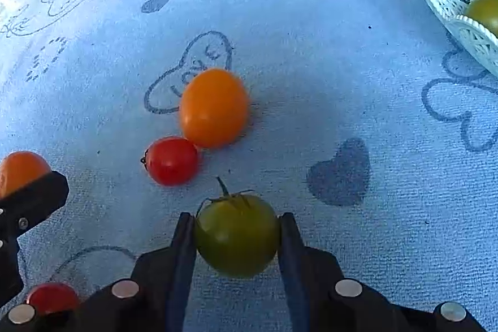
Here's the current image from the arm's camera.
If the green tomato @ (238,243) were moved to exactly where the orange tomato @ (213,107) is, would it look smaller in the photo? yes
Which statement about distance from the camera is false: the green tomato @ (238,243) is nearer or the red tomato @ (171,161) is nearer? the red tomato is nearer
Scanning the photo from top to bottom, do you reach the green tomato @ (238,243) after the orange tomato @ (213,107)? yes
